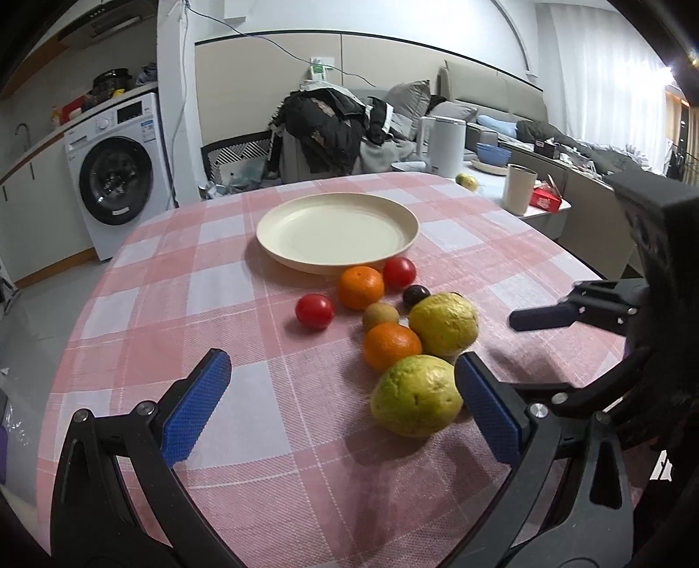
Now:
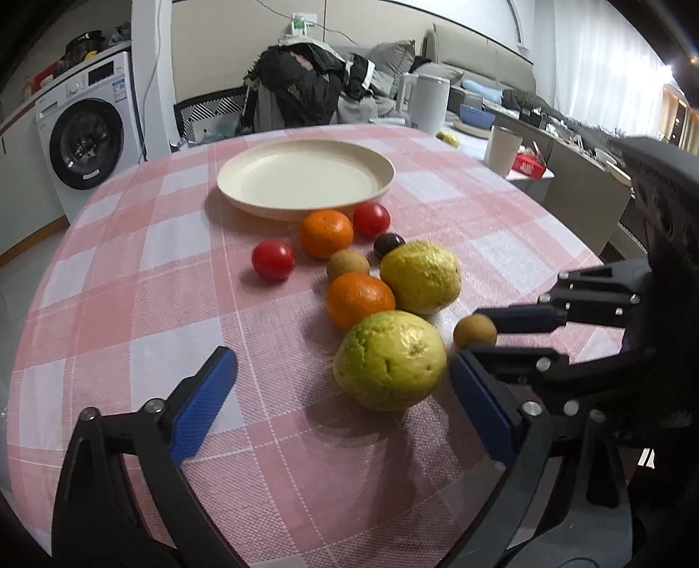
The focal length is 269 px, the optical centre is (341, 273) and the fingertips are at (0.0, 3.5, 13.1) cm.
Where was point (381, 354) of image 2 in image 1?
[411, 390]
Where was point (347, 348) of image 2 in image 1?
[383, 387]
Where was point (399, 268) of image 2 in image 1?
[424, 318]
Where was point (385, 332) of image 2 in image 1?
[414, 373]
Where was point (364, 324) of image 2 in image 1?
[396, 367]
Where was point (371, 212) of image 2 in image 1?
[399, 266]
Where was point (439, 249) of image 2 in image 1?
[459, 299]
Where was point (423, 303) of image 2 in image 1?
[446, 347]
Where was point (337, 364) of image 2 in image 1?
[374, 400]
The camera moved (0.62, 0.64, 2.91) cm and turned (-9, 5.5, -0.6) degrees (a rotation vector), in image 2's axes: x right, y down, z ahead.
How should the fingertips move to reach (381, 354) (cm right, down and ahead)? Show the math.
Same point in image 1: (411, 390)
Lens distortion: too large to triangulate
Estimated depth ≈ 10.9 cm
Right of the camera = (x − centre x) × depth ÷ focal length = (381 − 341) × 10.9 ÷ 269 = 1.6 cm
Down from the camera = (y − centre y) × depth ÷ focal length = (354 − 273) × 10.9 ÷ 269 = 3.3 cm
From the fingertips = (right, down, depth) − fingertips = (1.6, 3.3, 10.9) − (0.0, 3.5, 13.1) = (1.6, -0.2, -2.2) cm
Is that point where the fingertips would close? yes
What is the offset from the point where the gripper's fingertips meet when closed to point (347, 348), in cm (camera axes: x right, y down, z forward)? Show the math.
Same point in image 1: (383, 387)
Lens distortion: too large to triangulate
Estimated depth ≈ 11.8 cm
Right of the camera = (x − centre x) × depth ÷ focal length = (347 − 341) × 11.8 ÷ 269 = 0.3 cm
Down from the camera = (y − centre y) × depth ÷ focal length = (348 − 273) × 11.8 ÷ 269 = 3.3 cm
From the fingertips = (right, down, depth) − fingertips = (0.3, 3.3, 11.8) − (0.0, 3.5, 13.1) = (0.3, -0.2, -1.3) cm
Is that point where the fingertips would close? yes
